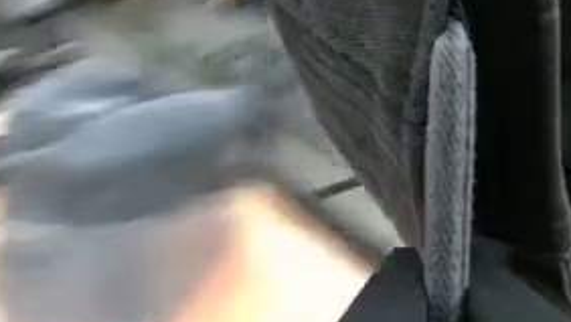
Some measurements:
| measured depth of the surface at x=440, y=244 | 8.7cm |
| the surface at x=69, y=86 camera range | 54.9cm |
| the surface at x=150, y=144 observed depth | 47.5cm |
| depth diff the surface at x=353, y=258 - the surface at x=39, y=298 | 8.5cm |
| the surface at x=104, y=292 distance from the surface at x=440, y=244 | 40.7cm |
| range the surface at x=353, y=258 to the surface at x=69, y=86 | 26.8cm |
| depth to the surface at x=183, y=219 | 49.1cm |
